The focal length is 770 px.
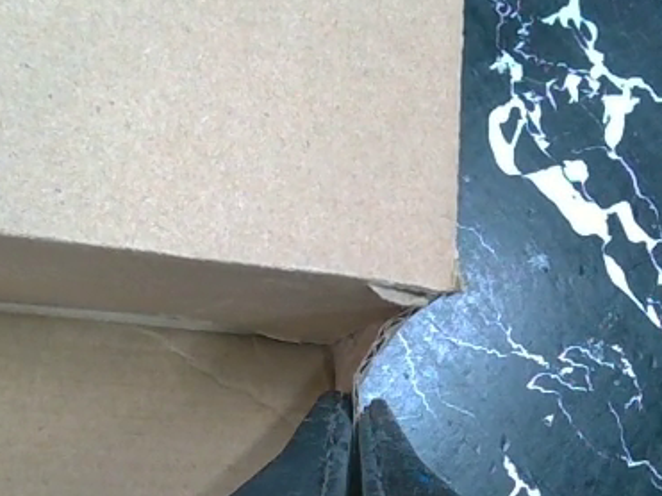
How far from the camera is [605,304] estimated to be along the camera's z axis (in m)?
0.23

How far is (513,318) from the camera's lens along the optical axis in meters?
0.22

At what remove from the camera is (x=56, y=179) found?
0.360ft

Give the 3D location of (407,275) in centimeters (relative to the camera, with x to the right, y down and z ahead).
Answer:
(1.2, 0.5, 12.1)

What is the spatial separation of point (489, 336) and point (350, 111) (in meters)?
0.11

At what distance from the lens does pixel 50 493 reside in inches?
6.45

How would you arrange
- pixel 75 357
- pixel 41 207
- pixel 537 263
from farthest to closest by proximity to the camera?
1. pixel 537 263
2. pixel 75 357
3. pixel 41 207

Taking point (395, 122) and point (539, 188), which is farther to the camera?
point (539, 188)

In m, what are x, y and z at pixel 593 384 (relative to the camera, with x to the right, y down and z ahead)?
(0.078, 0.040, 0.222)

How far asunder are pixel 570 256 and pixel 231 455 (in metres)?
0.12

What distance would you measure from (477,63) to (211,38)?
121 mm

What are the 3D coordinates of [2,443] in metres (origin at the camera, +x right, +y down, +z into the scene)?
(-0.069, 0.041, 0.163)

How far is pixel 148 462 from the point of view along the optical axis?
6.62 inches

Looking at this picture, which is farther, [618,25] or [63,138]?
[618,25]

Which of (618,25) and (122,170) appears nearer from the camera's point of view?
(122,170)

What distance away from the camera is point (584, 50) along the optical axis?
0.23 m

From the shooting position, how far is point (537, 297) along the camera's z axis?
0.724ft

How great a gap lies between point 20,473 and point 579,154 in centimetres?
17.3

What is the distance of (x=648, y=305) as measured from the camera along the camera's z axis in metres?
0.23

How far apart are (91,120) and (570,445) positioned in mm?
166

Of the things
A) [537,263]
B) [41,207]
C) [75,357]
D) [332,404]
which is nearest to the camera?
[41,207]

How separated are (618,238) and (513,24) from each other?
0.07 m

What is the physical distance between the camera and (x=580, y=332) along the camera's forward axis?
0.22 metres
